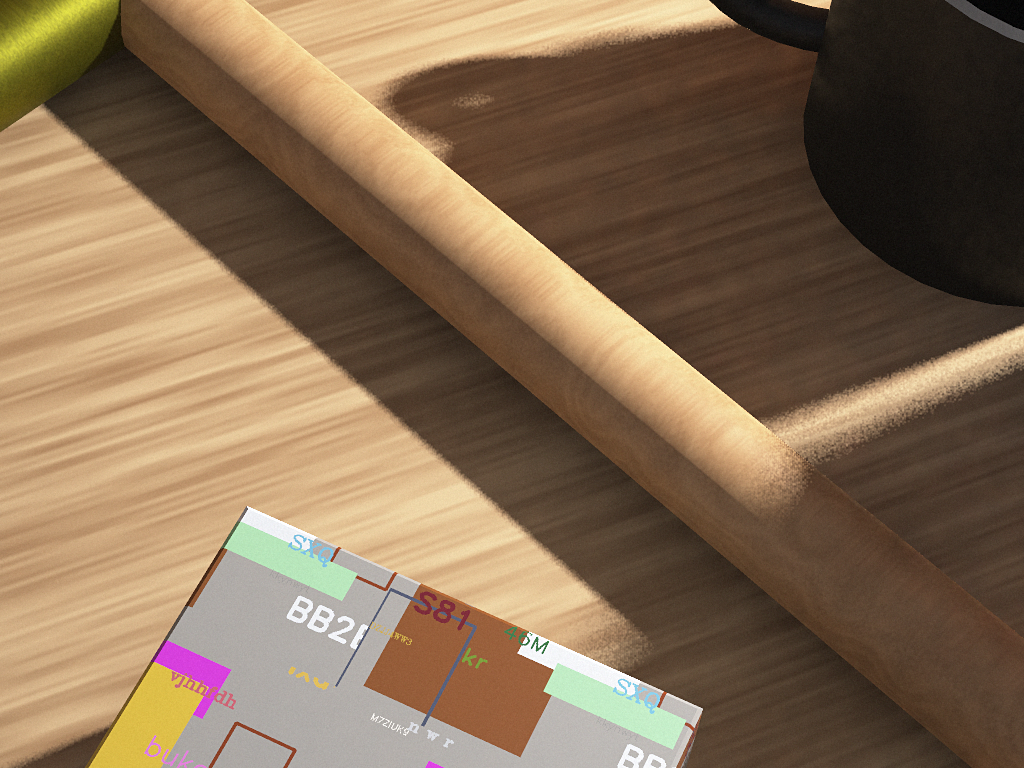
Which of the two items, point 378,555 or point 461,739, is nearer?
point 461,739

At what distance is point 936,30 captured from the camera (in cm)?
44.8

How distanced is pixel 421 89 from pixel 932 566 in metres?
0.166

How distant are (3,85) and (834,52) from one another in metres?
0.177

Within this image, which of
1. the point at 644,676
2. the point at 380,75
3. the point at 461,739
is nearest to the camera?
the point at 461,739

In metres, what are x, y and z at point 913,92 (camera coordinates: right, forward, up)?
(0.080, 0.465, 0.058)

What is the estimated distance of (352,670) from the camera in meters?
0.380

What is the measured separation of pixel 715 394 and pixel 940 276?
0.071 metres

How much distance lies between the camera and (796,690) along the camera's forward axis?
17.76 inches

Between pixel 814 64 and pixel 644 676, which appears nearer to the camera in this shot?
pixel 644 676

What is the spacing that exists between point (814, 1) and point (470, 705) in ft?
0.771

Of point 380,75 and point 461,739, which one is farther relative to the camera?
point 380,75

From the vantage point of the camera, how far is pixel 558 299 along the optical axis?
467 mm

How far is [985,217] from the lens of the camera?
1.573ft

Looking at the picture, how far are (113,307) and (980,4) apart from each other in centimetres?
21.4

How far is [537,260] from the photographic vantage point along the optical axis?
1.550 ft

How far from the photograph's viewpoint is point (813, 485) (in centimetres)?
44.7

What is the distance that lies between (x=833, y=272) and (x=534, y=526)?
9.2 cm

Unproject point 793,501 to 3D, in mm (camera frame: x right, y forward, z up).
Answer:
(54, 444, -22)

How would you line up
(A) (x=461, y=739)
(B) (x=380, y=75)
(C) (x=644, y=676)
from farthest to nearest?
1. (B) (x=380, y=75)
2. (C) (x=644, y=676)
3. (A) (x=461, y=739)

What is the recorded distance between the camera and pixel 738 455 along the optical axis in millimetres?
449

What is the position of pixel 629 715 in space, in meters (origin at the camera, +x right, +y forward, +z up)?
(0.019, 0.378, -0.054)

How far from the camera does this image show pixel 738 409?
45.8 centimetres
